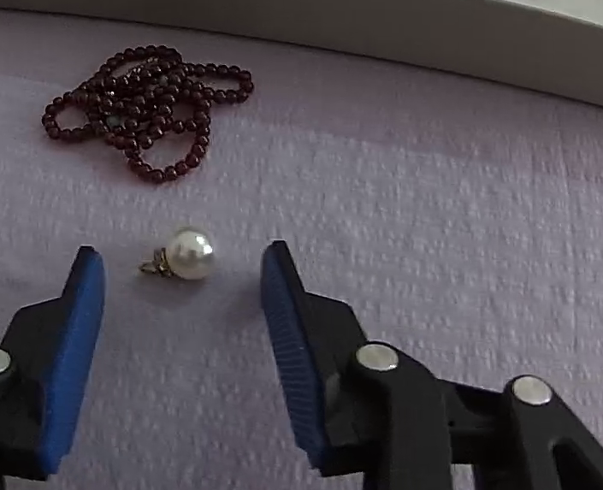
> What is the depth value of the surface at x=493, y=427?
approx. 7.8 centimeters
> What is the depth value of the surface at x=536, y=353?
approx. 12.9 centimeters
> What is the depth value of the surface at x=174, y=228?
approx. 13.8 centimeters
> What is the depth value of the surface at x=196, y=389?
approx. 12.0 centimeters
